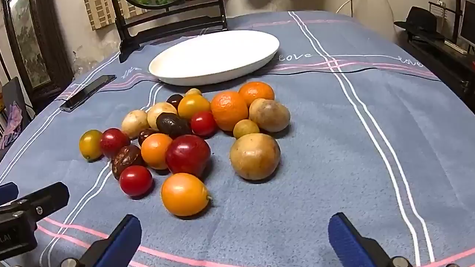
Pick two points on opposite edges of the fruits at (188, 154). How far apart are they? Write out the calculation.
Actual size ≈ 3.9 cm
Endpoints: (167, 151), (209, 158)
Size in the image = √((209 - 167)² + (158 - 151)²) = 43 px
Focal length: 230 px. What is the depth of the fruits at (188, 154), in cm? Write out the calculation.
Distance from the camera = focal length · actual size / size in the image = 230 · 3.9 / 43 = 20.9 cm
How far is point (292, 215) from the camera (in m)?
0.165
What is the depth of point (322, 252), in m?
0.135
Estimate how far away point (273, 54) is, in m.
0.352
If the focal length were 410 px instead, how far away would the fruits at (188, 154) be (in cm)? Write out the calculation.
Distance from the camera = focal length · actual size / size in the image = 410 · 3.9 / 43 = 37.2 cm
